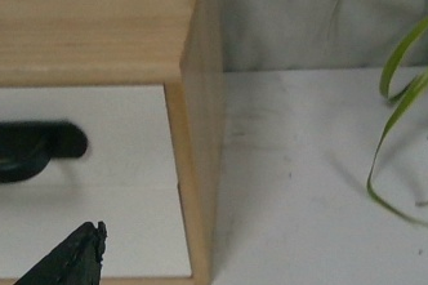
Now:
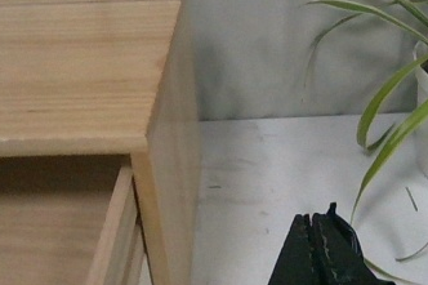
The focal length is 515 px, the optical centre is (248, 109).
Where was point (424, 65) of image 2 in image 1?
out of view
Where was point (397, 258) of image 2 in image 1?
[417, 203]
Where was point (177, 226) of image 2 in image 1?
[204, 163]
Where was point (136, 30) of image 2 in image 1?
out of view
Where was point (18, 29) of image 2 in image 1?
out of view
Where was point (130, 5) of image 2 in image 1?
out of view
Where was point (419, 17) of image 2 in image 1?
out of view
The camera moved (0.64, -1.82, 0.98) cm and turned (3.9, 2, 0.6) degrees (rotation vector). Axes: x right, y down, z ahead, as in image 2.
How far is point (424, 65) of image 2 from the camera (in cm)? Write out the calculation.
Match in image 1: out of view, so can't triangulate
Depth ≈ 53.3 cm
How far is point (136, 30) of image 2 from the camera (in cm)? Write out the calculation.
Match in image 1: out of view, so can't triangulate
Depth ≈ 40.4 cm
